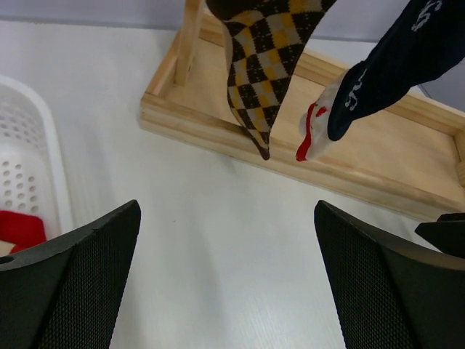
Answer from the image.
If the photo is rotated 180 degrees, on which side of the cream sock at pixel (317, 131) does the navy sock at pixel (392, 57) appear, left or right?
left
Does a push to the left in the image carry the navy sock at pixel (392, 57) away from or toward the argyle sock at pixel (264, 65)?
toward
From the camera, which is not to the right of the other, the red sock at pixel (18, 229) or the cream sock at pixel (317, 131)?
the red sock
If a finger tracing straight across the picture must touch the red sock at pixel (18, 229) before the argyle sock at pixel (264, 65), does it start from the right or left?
left
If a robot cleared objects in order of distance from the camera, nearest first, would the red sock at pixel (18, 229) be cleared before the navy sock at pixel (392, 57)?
no
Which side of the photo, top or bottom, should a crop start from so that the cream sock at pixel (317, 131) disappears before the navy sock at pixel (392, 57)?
bottom
